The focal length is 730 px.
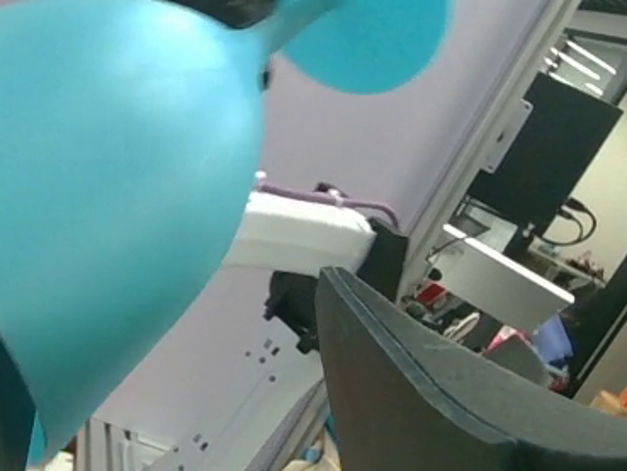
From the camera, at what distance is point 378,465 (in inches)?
4.21

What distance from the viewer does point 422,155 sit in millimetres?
1007

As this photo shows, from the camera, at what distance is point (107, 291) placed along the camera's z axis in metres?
0.129

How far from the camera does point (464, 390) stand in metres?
0.089

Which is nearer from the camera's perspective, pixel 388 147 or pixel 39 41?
pixel 39 41

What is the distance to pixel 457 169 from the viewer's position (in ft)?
3.315

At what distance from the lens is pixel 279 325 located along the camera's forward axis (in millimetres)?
640

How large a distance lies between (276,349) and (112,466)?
0.397 m

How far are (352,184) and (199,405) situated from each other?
0.368 metres

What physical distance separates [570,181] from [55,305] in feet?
3.779

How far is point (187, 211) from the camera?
0.146 metres

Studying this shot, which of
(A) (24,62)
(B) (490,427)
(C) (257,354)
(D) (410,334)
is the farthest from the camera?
(C) (257,354)

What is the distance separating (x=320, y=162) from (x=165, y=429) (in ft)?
1.395

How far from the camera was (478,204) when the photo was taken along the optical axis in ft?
3.850

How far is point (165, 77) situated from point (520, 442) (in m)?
0.106

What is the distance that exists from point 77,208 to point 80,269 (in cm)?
1.1

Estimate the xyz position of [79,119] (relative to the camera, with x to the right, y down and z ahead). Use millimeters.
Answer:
(-43, -21, 129)

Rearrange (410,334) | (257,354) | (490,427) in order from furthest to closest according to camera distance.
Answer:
1. (257,354)
2. (410,334)
3. (490,427)

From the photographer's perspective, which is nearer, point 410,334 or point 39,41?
point 410,334

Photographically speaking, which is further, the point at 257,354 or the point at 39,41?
the point at 257,354

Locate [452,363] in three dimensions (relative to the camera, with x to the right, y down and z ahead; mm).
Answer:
(17, 16, 99)

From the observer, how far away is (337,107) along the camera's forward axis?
0.941m

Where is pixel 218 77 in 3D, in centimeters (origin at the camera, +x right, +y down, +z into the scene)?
(-2.2, -3.6, 16.3)
